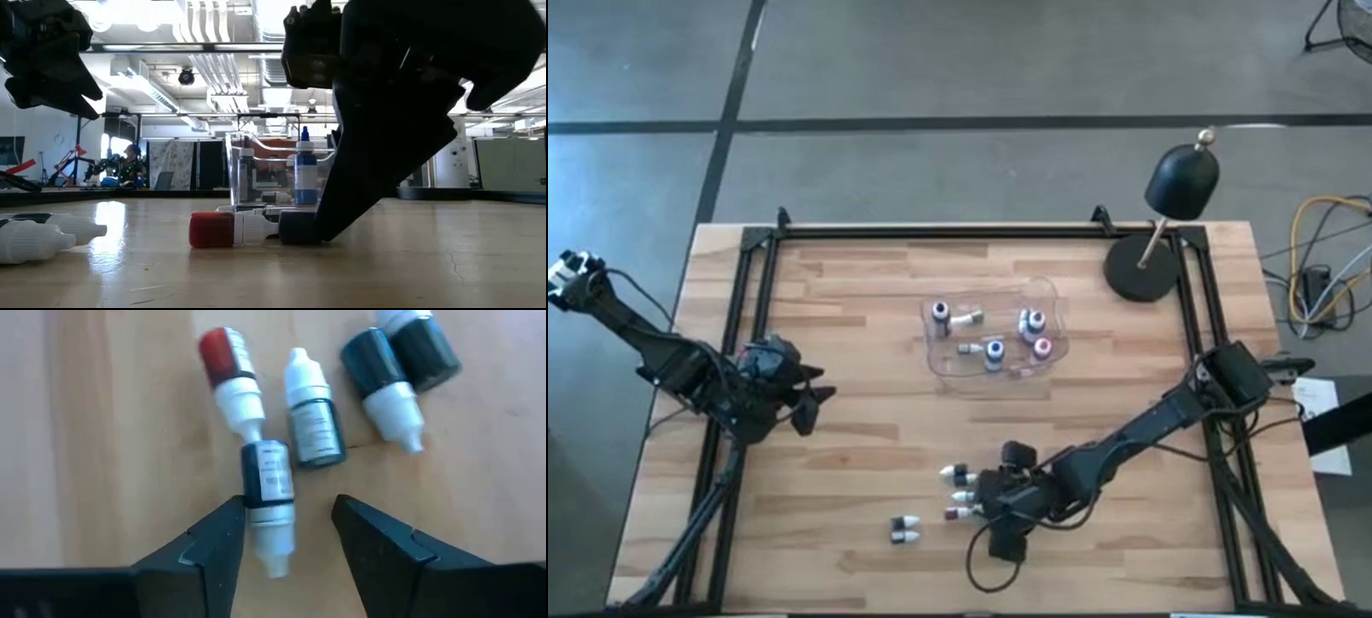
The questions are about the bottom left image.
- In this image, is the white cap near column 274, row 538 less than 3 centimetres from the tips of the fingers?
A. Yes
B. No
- A
